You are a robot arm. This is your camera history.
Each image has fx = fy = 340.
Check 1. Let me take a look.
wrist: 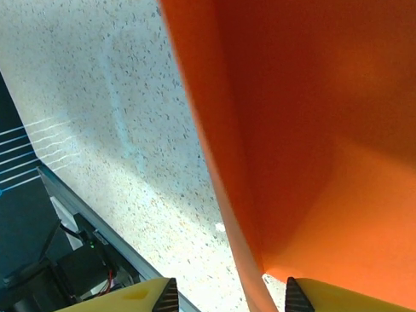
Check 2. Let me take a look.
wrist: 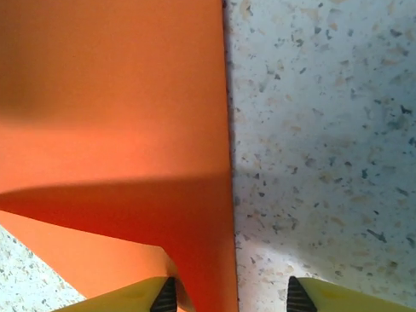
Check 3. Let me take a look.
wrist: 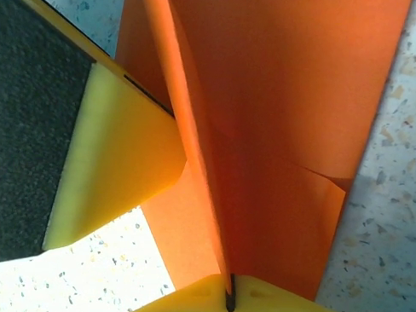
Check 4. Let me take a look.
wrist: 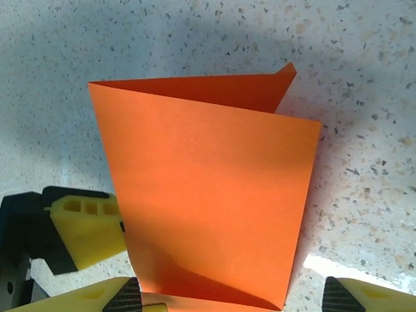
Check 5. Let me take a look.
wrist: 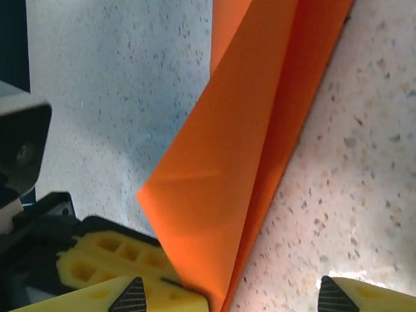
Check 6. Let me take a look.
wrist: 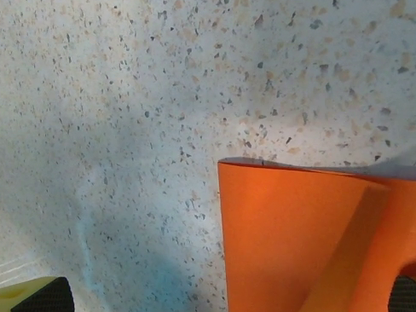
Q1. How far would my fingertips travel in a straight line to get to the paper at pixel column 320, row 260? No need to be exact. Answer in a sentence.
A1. The paper at pixel column 320, row 260 lies roughly 3 cm from the fingertips.

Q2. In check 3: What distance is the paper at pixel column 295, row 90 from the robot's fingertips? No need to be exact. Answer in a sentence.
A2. Measured from the fingertips, the paper at pixel column 295, row 90 is 6 cm away.

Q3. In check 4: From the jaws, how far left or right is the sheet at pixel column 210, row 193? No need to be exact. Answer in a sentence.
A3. The left/right gap between the gripper fingers and the sheet at pixel column 210, row 193 measures 1 cm to the left.

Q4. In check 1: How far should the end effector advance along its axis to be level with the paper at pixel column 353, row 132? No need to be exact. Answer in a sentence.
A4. The gripper's remaining advance to be level with the paper at pixel column 353, row 132 is 4 cm.

